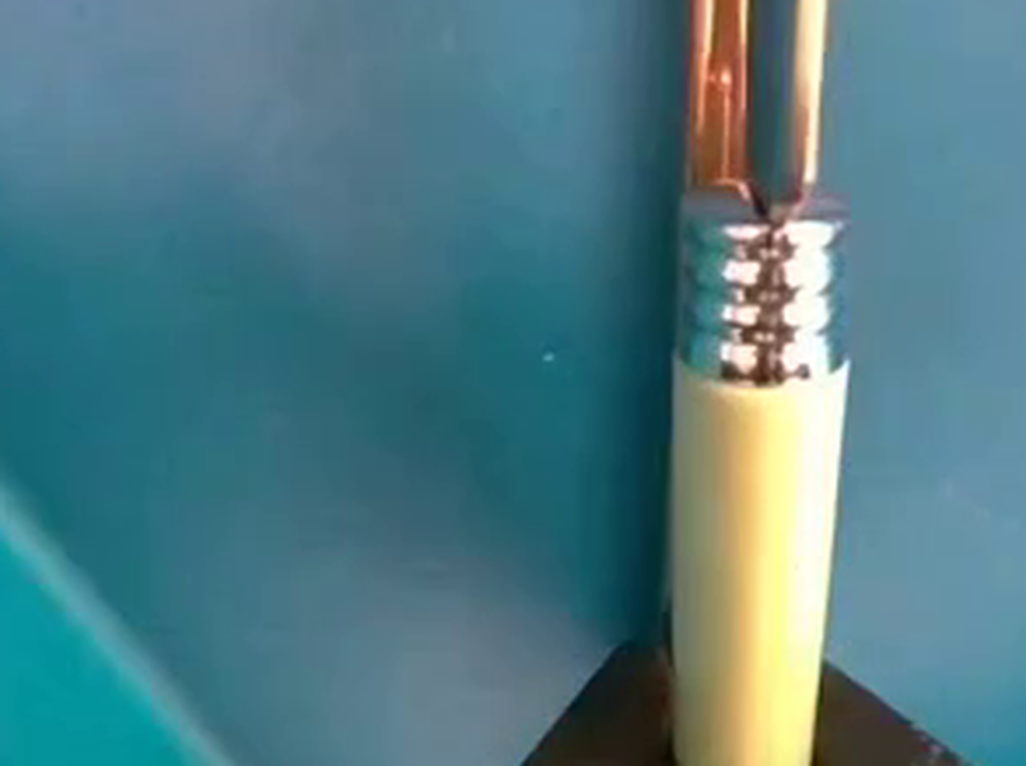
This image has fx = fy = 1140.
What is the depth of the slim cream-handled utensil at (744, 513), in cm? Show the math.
Physical size ≈ 1.0 cm
Edge pixels: (669, 511), (830, 516)
Size in pixels = √((830 - 669)² + (516 - 511)²) = 161 px
Depth = focal length × physical size / size in pixels = 1140 × 1.0 / 161 = 7.1 cm
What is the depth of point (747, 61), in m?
0.08
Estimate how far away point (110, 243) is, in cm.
9.0
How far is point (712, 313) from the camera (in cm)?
7.2
